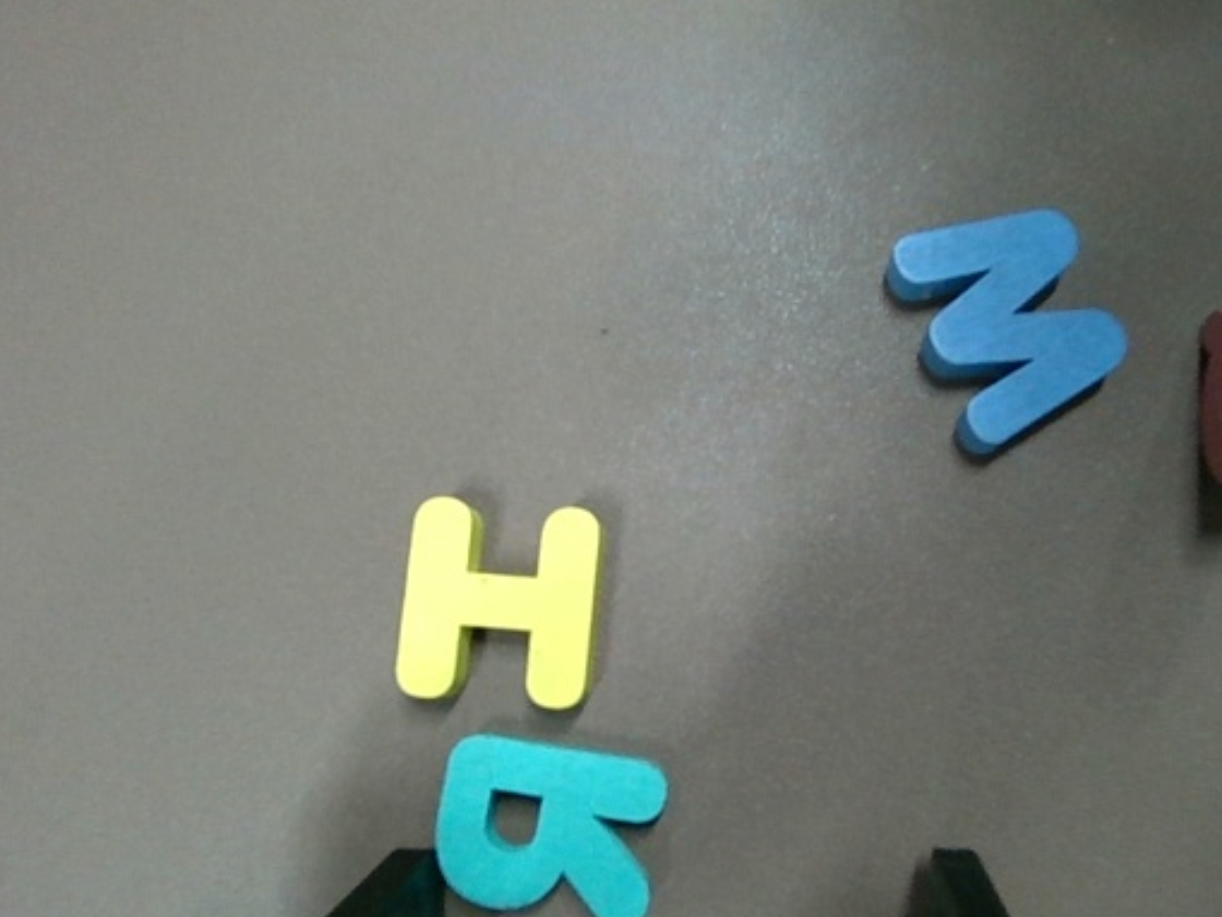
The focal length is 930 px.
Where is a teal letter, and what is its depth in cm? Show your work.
Pixel: (543, 826)
Edges: (437, 813), (624, 844)
Size in pixels = √((624 − 437)² + (844 − 813)²) = 190 px
Real size ≈ 2.9 cm
Distance = focal length × real size / size in pixels = 930 × 2.9 / 190 = 14.2 cm
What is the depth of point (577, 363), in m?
0.158
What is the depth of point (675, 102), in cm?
16.5
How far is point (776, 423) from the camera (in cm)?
15.8
